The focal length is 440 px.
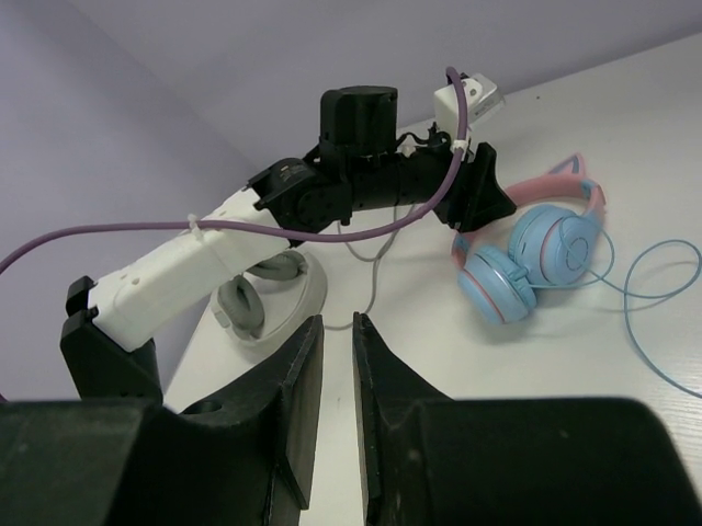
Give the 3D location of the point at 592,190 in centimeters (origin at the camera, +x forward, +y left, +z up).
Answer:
(44.6, -24.9, 7.9)

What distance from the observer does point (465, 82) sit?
1.300ft

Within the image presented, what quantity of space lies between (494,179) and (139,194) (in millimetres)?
714

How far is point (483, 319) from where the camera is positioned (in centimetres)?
48.5

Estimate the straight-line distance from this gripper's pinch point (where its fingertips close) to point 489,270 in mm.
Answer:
308

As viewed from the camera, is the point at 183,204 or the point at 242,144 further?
the point at 242,144

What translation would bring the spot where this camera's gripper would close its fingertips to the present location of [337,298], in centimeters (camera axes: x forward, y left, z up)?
(50.7, 1.9, -2.9)

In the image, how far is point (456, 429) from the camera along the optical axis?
1.26 inches

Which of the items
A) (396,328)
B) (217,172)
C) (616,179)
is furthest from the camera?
(217,172)

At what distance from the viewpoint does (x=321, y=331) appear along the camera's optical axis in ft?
0.457

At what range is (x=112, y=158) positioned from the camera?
2.729 feet

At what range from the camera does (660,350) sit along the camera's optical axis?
0.363 meters

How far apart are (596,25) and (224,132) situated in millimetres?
759

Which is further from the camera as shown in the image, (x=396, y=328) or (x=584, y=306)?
(x=396, y=328)

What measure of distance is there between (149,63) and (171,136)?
14.7 cm

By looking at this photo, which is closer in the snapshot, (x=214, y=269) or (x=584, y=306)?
(x=214, y=269)

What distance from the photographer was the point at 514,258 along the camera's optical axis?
42.1cm

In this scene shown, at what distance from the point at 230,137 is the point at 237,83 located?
7.11 inches

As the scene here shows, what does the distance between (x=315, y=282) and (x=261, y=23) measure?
1.436 feet

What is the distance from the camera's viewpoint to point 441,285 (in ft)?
1.794

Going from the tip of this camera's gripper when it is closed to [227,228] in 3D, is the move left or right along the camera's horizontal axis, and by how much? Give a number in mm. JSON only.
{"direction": "left", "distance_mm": 104}

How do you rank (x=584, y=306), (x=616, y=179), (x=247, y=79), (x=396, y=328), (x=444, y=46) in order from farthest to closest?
1. (x=247, y=79)
2. (x=444, y=46)
3. (x=396, y=328)
4. (x=616, y=179)
5. (x=584, y=306)

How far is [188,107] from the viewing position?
3.129 ft

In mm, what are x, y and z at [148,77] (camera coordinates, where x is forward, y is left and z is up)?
(892, 425, 393)

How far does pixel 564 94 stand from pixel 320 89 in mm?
414

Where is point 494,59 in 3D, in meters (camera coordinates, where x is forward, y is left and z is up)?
(0.633, -0.208, 0.305)

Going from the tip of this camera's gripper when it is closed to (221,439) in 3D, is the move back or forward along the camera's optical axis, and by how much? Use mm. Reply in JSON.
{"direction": "back", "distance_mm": 104}
